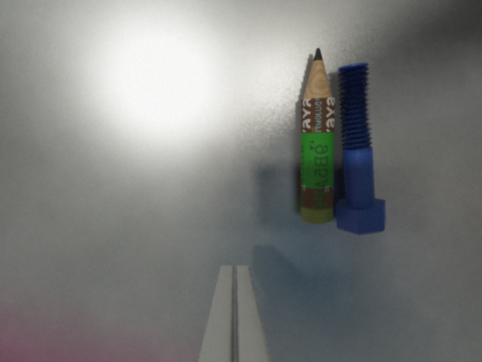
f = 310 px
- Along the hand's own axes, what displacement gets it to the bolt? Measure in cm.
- The bolt is 6.5 cm right, 4.2 cm up and 4.9 cm forward.
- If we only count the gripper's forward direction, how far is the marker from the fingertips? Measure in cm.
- About 5.1 cm along the axis.
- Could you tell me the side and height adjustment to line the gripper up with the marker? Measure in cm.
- About 4.4 cm right and 4.8 cm up.
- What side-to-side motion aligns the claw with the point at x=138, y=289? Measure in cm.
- It's 6.0 cm left.
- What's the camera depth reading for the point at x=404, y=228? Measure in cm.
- Somewhere near 19.4 cm.
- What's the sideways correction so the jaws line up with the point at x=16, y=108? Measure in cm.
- For the point at x=16, y=108: 12.0 cm left.
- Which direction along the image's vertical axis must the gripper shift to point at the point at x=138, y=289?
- That's a move down.
